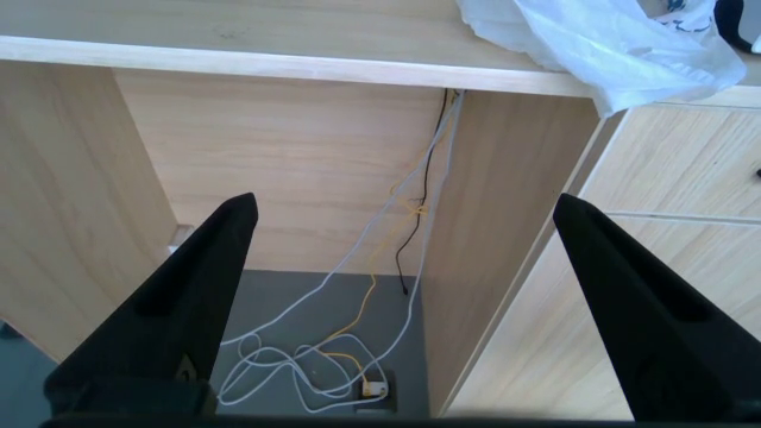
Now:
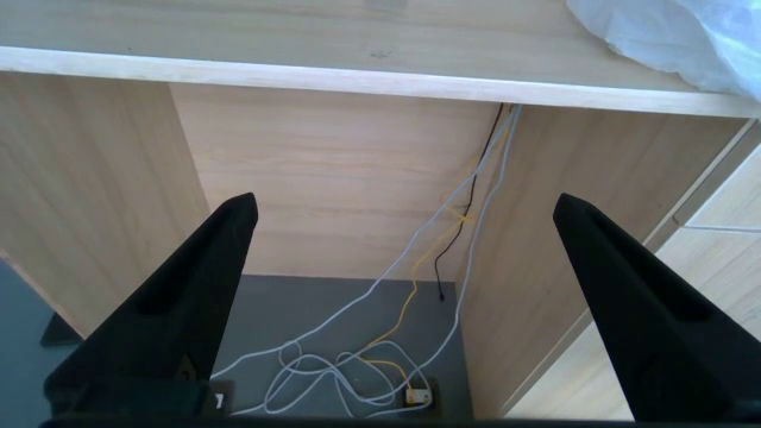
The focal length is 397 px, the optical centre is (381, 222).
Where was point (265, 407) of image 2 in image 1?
[220, 398]
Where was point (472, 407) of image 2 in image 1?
[428, 399]
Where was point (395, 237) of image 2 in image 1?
[355, 230]
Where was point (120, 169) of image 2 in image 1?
[54, 159]
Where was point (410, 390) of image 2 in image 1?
[366, 382]
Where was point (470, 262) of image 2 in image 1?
[428, 255]
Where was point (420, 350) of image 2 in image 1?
[377, 342]
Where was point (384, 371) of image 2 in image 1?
[342, 364]
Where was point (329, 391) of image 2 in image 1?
[286, 383]
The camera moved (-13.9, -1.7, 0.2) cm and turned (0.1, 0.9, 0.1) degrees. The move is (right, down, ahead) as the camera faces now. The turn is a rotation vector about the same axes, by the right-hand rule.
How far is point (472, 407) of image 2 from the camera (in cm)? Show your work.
In image 1: (428, 399)
Lens distortion: small
With the camera's turn undone = (428, 399) rotated by (-0.1, -0.9, -0.1) degrees = (422, 399)
Disparity in x = 422 - 472 = -50 px
Pixels from centre = 422 - 381 = 41 px
Depth = (focal length * move right - pixels from centre * move ahead) / disparity = (397 * (-13.9) - 41 * 0.2) / (-50) = (-5518.3 - 8.2) / (-50) = -5526.5 / (-50) = 110.5 cm
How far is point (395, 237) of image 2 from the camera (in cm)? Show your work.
In image 1: (355, 230)
Lens distortion: small
With the camera's turn undone = (355, 230) rotated by (-0.1, -0.9, -0.1) degrees = (349, 231)
Disparity in x = 349 - 395 = -46 px
Pixels from centre = 349 - 381 = -32 px
Depth = (focal length * move right - pixels from centre * move ahead) / disparity = (397 * (-13.9) - (-32) * 0.2) / (-46) = (-5518.3 - (-6.4)) / (-46) = -5511.9 / (-46) = 119.8 cm
